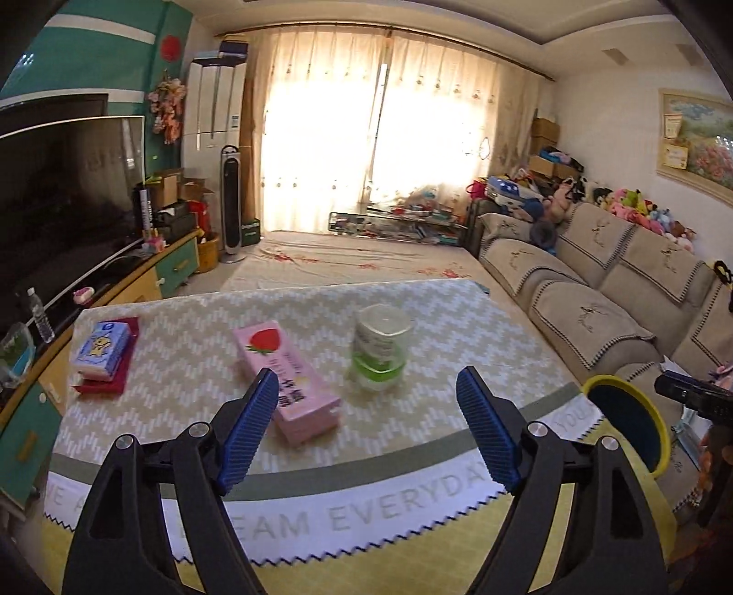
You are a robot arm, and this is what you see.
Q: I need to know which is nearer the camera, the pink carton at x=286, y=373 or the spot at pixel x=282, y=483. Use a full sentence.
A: In the comparison between the pink carton at x=286, y=373 and the spot at pixel x=282, y=483, the closer to the camera is the spot at pixel x=282, y=483.
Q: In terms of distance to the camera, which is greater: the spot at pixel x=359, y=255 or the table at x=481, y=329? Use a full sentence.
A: Measured from the camera, the farther of the spot at pixel x=359, y=255 and the table at x=481, y=329 is the spot at pixel x=359, y=255.
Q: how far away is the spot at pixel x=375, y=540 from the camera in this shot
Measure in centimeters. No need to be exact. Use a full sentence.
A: The spot at pixel x=375, y=540 is at a depth of 14 centimetres.
